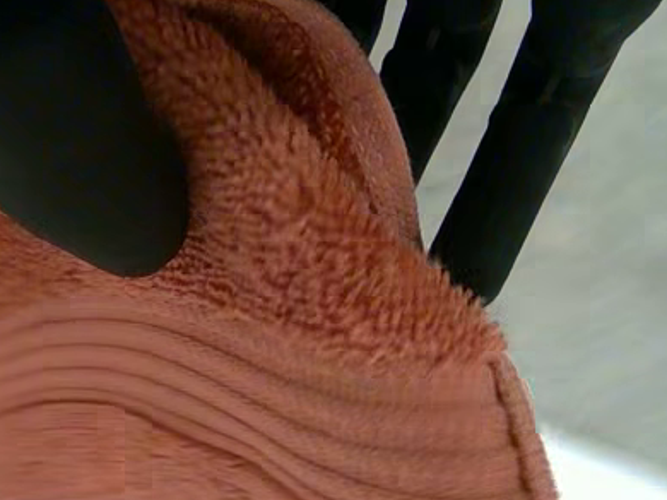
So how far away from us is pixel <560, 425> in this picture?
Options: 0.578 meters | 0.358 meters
0.578 meters
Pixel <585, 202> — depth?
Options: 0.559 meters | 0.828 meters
0.559 meters
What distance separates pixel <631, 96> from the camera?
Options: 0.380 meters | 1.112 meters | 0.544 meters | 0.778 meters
0.544 meters
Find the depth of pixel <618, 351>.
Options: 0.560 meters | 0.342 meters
0.560 meters
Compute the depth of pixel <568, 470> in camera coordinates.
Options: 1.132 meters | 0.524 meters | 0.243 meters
0.524 meters
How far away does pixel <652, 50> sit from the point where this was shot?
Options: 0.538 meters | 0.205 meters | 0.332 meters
0.538 meters
